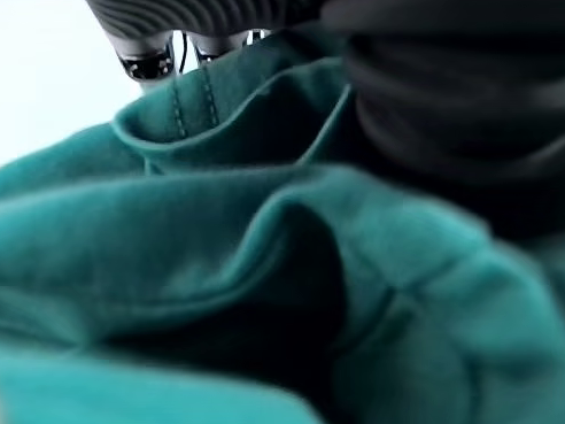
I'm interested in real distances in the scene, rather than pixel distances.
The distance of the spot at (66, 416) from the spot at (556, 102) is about 4 inches.
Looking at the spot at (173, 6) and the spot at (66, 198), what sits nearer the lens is the spot at (66, 198).
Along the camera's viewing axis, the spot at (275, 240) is 3 inches out.
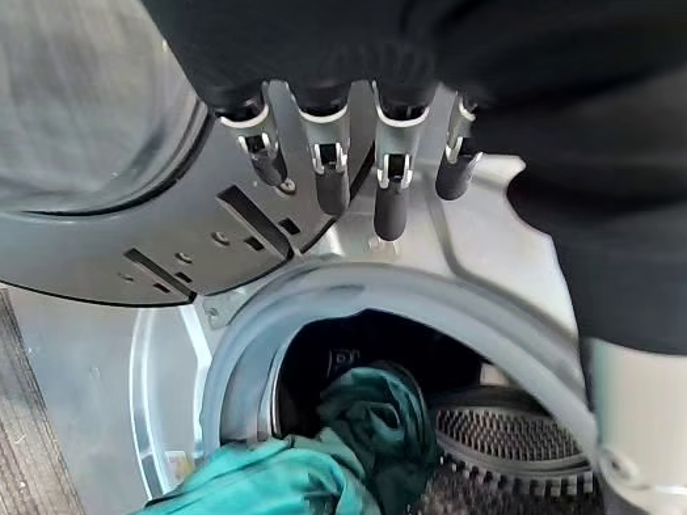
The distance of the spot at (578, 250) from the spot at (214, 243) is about 8 inches.
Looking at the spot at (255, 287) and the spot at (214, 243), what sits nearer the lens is the spot at (214, 243).
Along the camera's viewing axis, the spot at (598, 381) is 3 inches out.
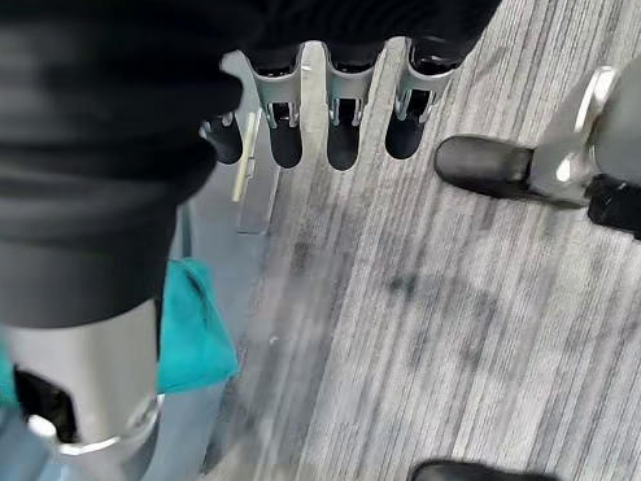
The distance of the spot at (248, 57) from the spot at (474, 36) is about 3 inches.
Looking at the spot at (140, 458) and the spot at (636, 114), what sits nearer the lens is the spot at (140, 458).
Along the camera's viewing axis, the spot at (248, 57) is 5 inches out.
